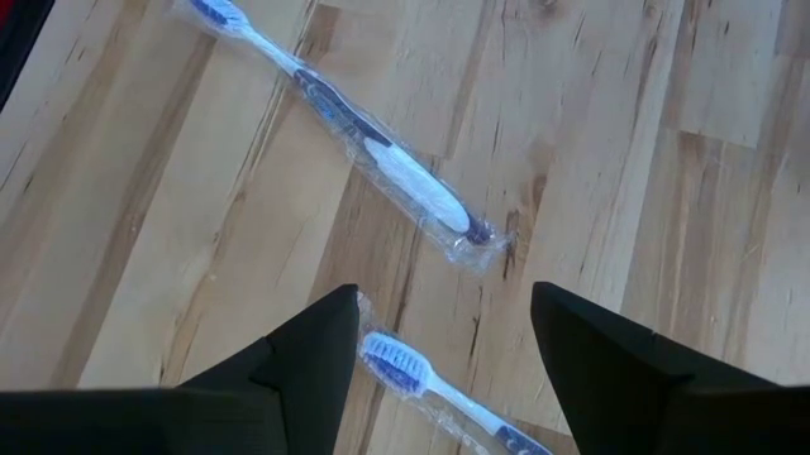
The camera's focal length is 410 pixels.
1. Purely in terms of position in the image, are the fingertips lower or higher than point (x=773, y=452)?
Higher
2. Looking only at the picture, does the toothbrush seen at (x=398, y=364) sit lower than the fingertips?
Yep
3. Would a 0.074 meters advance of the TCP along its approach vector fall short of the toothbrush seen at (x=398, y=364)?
Nope
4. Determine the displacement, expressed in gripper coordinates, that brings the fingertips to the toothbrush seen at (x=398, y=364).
Left: 0.017 meters, then down: 0.052 meters, then forward: 0.037 meters
